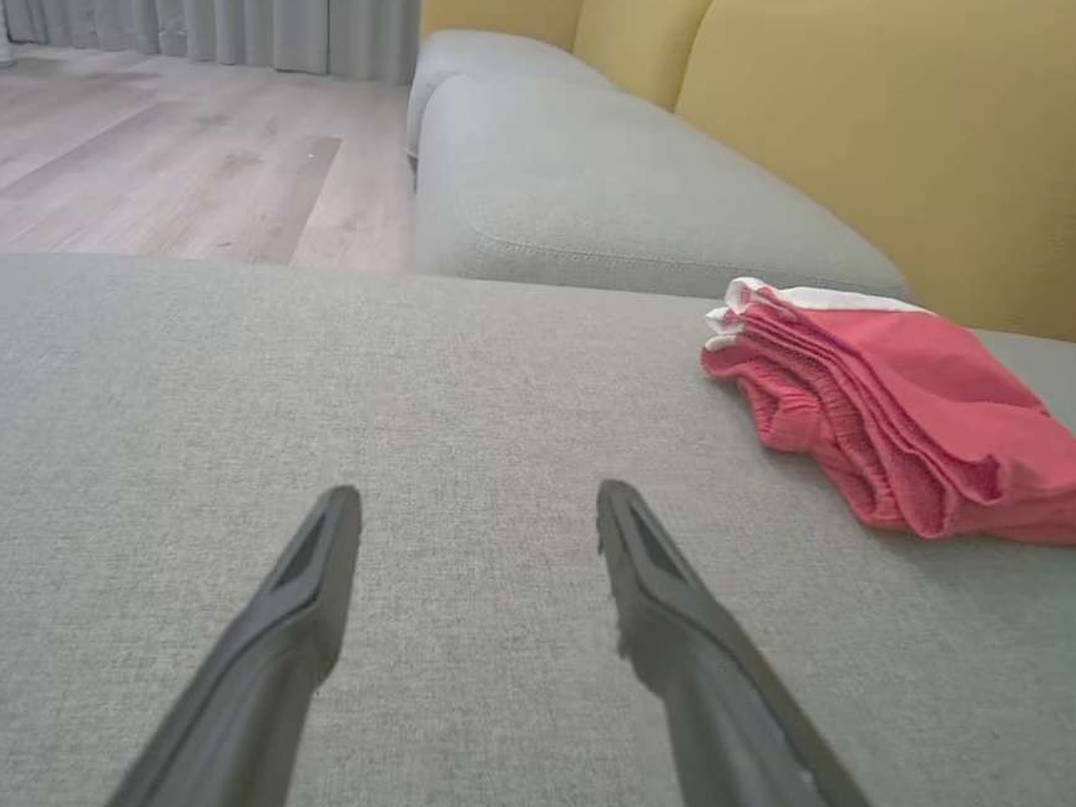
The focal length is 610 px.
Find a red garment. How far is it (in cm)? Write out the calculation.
Location: (883, 396)
Opposite edges: (730, 288), (1070, 543)
Size in pixels = sqrt((1070 - 730)^2 + (543 - 288)^2) = 425 px
True size ≈ 18.5 cm
Depth = focal length * true size / size in pixels = 610 * 18.5 / 425 = 26.6 cm
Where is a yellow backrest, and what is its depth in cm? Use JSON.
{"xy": [1021, 119], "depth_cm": 62.4}
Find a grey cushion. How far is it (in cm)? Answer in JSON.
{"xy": [3, 483], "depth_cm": 22.1}
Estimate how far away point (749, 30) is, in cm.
118.9
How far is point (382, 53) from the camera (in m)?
3.265
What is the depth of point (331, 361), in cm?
30.5
